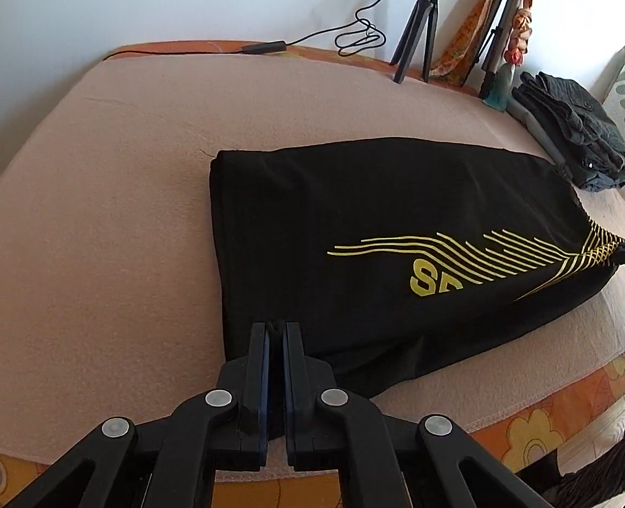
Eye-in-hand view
1. Give the depth of the point at (363, 223) relative to the camera. Answer in cm. Just the number.
20.3
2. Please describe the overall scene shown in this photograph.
A black item with yellow line patterns and partial lettering lies on a pale pink surface, with a two-fingered gripper in the foreground. A stack of folded dark items rests at the upper right, and an orange floral covering is visible along the edges. A plain, light-coloured wall stands in the background.
3. How far does the camera sit from the surface at (295, 311), in cm? Just the number.
16.4
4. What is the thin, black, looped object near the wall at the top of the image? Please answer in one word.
Cable
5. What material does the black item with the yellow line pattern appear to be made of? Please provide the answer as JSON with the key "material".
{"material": "fabric"}
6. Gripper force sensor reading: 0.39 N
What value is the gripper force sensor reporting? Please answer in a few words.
0.39 N
7. Determine the distance from the bed at (109, 190) to the point at (363, 223). Answer in cm. Just the number.
17.7
